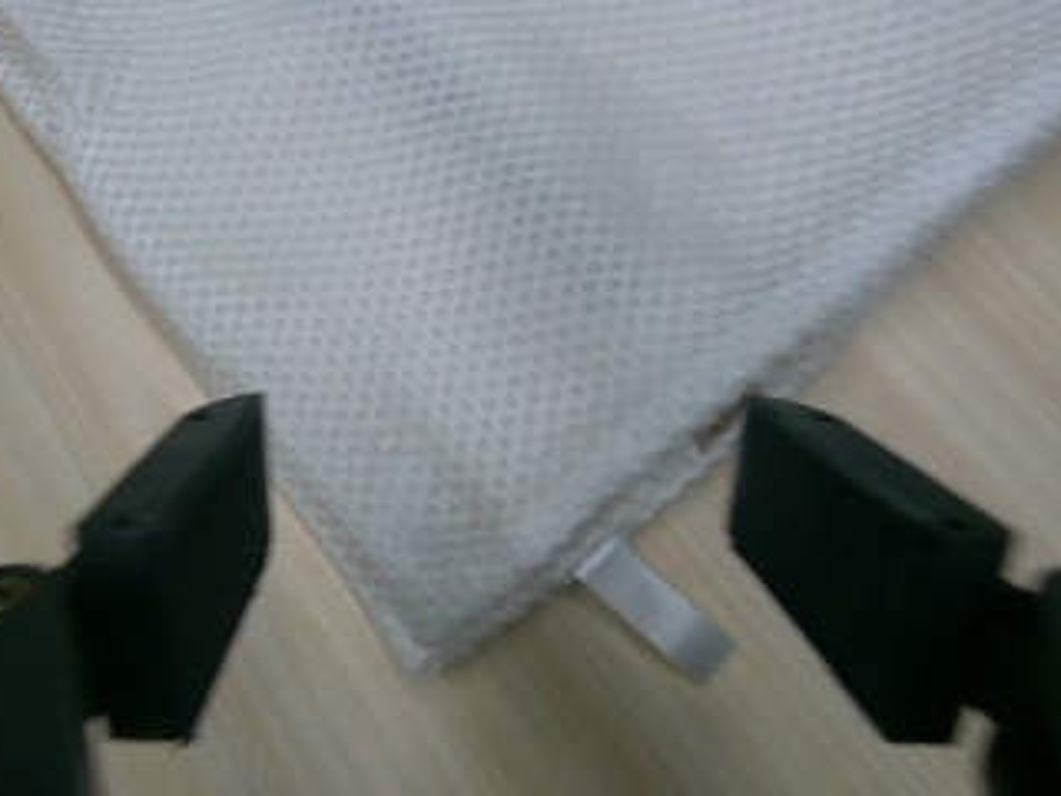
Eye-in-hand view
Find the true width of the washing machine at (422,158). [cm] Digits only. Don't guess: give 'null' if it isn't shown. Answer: null
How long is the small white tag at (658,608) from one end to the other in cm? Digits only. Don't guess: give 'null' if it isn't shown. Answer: 3.1
